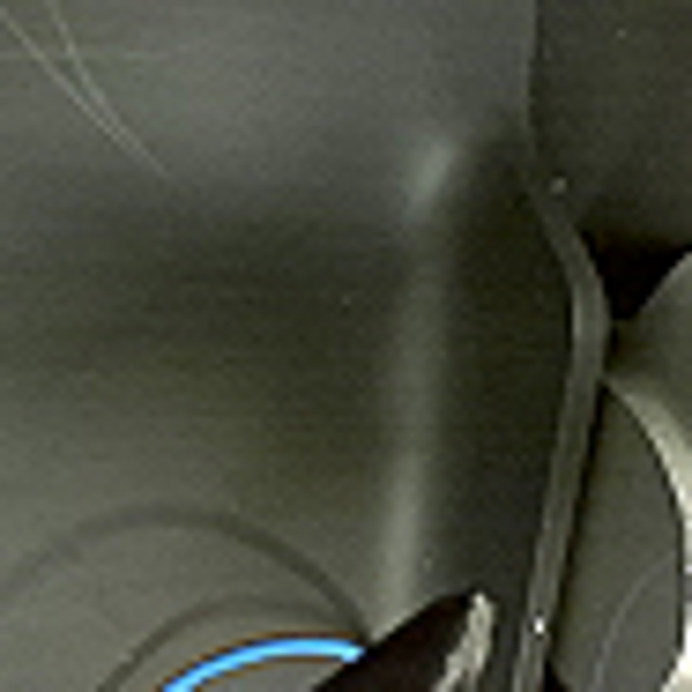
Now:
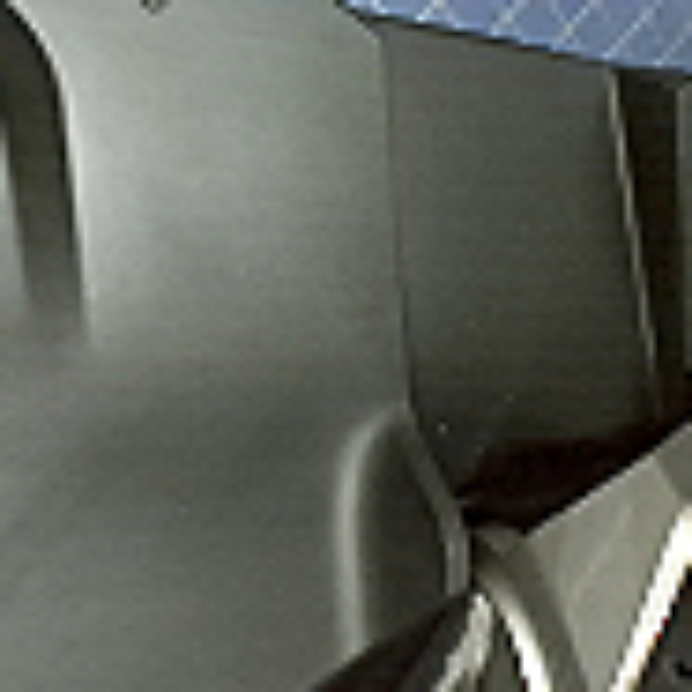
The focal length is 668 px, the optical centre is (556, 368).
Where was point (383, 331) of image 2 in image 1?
out of view
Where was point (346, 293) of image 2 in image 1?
out of view
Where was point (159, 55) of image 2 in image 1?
out of view
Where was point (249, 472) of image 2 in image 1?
[270, 141]
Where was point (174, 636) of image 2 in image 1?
[126, 384]
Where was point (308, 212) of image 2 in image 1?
out of view
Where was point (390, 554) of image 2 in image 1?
[477, 326]
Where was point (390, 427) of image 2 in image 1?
[499, 131]
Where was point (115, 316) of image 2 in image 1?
out of view
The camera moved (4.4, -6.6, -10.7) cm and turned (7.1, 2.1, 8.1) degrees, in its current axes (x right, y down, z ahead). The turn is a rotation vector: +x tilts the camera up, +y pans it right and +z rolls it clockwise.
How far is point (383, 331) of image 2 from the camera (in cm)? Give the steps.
Same point in image 1: out of view, so can't triangulate
Estimated depth ≈ 30.3 cm
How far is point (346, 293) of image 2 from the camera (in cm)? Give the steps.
Same point in image 1: out of view, so can't triangulate
Estimated depth ≈ 29.3 cm
